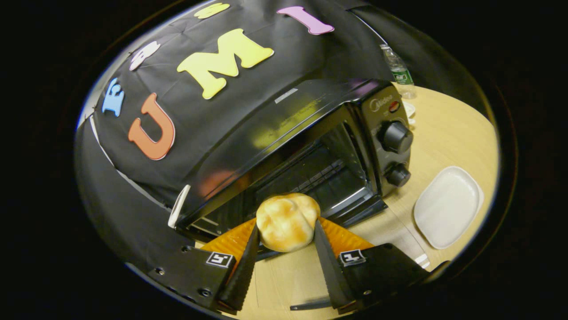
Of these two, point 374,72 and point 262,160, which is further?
point 374,72

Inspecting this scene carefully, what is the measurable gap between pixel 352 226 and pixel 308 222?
0.15m

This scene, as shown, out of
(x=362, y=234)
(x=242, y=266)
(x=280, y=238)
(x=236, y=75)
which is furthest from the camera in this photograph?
(x=236, y=75)

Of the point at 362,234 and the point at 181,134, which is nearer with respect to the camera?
the point at 362,234

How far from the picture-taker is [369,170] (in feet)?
0.50

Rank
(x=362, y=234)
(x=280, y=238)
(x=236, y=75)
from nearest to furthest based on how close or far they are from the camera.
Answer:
(x=280, y=238), (x=362, y=234), (x=236, y=75)

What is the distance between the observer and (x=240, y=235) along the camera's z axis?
0.336 feet

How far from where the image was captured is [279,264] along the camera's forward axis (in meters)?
0.22

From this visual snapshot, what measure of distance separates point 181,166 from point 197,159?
0.326 ft

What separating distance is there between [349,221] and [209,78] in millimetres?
648

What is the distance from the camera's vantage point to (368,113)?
98 mm

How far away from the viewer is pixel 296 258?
218 millimetres

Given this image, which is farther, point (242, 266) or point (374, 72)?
point (374, 72)

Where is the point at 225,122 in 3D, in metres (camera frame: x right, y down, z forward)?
(-0.225, -0.175, 0.486)

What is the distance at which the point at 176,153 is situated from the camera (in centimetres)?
47.4

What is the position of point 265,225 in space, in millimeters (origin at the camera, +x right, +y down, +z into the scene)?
(-18, 65, 118)

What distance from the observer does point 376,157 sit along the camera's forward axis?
0.13m

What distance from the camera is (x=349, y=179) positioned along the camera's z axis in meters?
0.23

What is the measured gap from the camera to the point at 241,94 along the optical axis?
0.46 m

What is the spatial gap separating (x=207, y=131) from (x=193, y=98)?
0.17m

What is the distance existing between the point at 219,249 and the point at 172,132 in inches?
23.40

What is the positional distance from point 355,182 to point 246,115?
1.478 feet

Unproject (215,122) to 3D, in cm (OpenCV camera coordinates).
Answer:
(-26.3, -17.6, 47.6)
